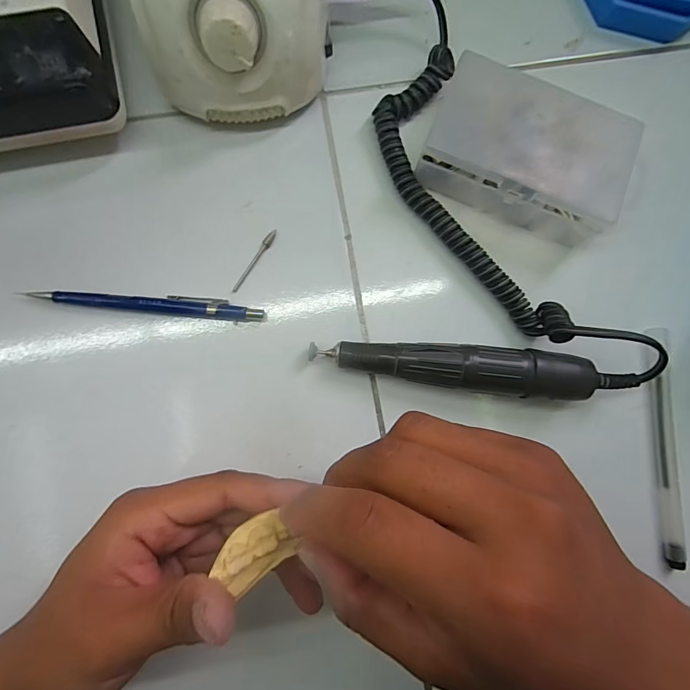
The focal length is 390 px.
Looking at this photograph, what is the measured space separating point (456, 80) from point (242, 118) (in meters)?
0.129

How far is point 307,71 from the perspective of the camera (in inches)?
8.66

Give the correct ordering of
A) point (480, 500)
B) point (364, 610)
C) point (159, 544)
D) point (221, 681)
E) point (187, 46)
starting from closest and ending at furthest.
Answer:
point (480, 500)
point (364, 610)
point (159, 544)
point (187, 46)
point (221, 681)

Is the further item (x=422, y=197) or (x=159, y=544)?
(x=422, y=197)

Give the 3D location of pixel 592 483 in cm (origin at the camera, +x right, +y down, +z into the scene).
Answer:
(15.4, 8.6, 24.0)

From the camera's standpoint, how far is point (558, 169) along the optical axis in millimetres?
218

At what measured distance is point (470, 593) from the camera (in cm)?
10.0

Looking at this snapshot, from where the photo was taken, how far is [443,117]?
0.232 metres

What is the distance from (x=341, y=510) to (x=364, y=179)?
0.204 meters

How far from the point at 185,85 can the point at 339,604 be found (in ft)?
0.867

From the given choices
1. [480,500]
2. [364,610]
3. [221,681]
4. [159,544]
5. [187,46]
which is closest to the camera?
[480,500]

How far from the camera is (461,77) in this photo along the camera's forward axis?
0.743 ft

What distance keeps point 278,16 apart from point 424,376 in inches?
7.96

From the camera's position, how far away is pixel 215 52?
0.624ft

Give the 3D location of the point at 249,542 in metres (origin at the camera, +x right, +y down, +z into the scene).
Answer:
(-0.038, 0.078, 0.153)

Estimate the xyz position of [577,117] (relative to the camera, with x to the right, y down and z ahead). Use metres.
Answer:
(0.133, -0.130, 0.221)

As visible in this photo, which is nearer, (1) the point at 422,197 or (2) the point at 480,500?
(2) the point at 480,500

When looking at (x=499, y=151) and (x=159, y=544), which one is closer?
(x=159, y=544)

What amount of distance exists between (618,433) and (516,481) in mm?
167

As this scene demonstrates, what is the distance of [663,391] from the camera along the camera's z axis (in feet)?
0.779

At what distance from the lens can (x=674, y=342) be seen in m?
0.241

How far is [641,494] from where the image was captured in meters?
0.237

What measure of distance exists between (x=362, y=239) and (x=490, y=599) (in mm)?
199
